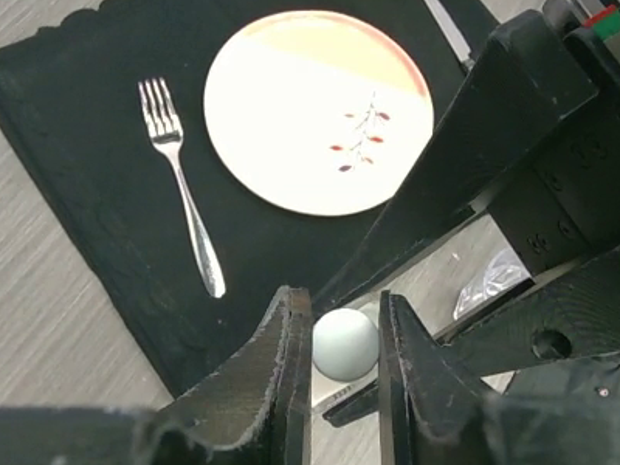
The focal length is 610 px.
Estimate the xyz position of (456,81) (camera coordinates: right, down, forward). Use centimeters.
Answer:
(14.5, -15.0, 59.0)

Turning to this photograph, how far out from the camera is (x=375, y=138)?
0.553 m

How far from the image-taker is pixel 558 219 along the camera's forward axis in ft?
0.499

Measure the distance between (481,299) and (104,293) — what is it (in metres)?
0.310

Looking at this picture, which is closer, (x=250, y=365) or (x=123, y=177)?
(x=250, y=365)

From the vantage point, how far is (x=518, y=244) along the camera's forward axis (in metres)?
0.180

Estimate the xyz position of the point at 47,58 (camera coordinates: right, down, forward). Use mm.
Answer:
(-227, -152, 543)

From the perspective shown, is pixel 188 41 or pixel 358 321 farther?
pixel 188 41

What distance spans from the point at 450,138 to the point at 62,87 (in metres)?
0.479

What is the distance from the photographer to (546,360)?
13.7cm

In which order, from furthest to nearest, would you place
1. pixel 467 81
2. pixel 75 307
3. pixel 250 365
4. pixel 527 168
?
pixel 75 307, pixel 527 168, pixel 467 81, pixel 250 365

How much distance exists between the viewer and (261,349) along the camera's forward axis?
0.328 feet

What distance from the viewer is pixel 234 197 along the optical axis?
0.525 meters

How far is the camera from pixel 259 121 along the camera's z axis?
1.786ft

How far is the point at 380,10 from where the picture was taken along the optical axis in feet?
1.980

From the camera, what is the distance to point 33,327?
1.578 ft

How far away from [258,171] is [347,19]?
182mm

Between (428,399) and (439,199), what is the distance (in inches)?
3.03

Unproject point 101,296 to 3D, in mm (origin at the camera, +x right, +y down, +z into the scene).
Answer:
(-163, 51, 494)

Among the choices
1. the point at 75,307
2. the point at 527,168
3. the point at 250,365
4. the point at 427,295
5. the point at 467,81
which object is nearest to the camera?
the point at 250,365

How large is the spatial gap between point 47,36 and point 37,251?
0.197 meters

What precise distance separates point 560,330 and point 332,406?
77mm
